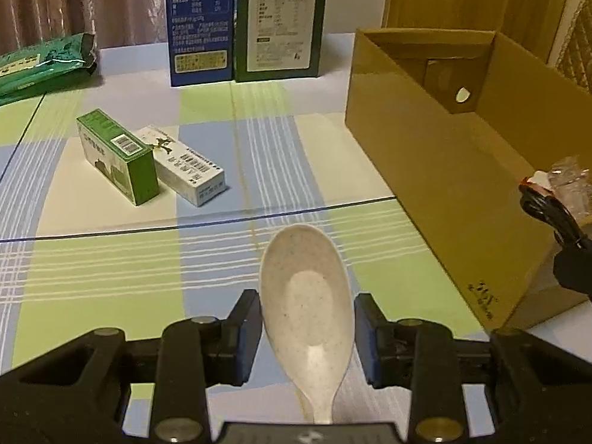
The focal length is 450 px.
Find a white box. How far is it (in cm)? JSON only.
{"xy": [195, 177], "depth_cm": 42.3}
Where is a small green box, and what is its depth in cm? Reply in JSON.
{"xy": [112, 147], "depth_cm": 40.0}
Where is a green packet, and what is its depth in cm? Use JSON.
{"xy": [55, 64], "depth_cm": 55.7}
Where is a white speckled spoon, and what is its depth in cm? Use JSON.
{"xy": [305, 285], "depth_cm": 15.9}
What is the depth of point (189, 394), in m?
0.071
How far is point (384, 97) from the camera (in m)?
0.447
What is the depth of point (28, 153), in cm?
47.0
